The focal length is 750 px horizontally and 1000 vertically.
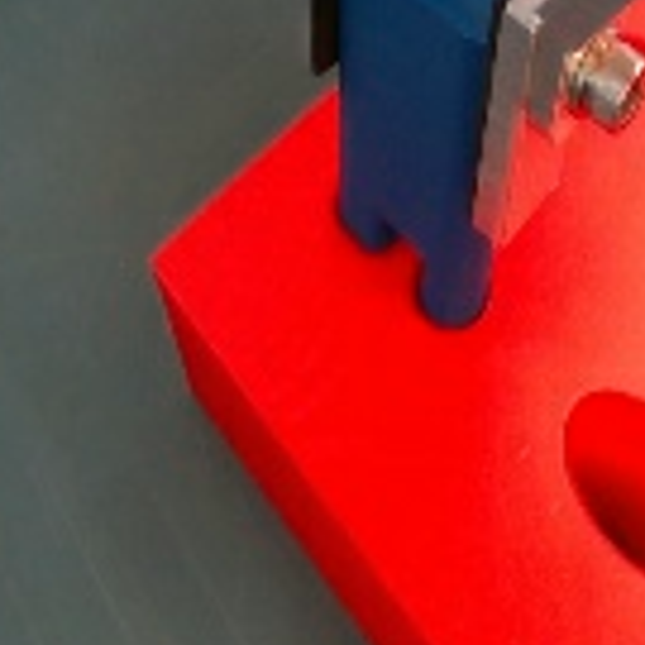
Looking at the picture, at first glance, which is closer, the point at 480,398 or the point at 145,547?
the point at 480,398

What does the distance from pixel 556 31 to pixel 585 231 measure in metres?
0.082

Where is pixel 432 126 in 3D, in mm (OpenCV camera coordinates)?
(21, -28, 139)

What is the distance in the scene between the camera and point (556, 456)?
158 millimetres

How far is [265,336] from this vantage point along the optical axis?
0.573 feet

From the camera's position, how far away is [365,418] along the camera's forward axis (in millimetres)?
165

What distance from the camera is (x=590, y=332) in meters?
0.169

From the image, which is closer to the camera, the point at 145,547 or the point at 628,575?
the point at 628,575

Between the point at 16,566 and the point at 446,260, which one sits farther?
the point at 16,566

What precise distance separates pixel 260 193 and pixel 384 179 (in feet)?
0.141

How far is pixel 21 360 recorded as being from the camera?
23.5 centimetres

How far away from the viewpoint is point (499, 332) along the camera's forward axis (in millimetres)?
171

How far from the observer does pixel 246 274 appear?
0.597 feet

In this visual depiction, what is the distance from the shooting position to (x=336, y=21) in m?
0.147

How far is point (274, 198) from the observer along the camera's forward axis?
0.190 metres

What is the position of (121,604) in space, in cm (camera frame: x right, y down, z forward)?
(-5.2, 5.5, 20.3)

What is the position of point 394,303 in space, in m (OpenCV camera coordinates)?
(0.017, -0.003, 0.176)

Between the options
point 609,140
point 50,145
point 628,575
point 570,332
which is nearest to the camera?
point 628,575

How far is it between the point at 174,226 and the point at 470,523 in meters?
0.137

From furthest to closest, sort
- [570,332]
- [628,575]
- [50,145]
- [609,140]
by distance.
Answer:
[50,145], [609,140], [570,332], [628,575]

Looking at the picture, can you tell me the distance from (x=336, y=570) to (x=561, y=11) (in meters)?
0.114

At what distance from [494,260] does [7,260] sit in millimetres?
162

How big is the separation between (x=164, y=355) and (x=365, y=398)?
3.42 inches
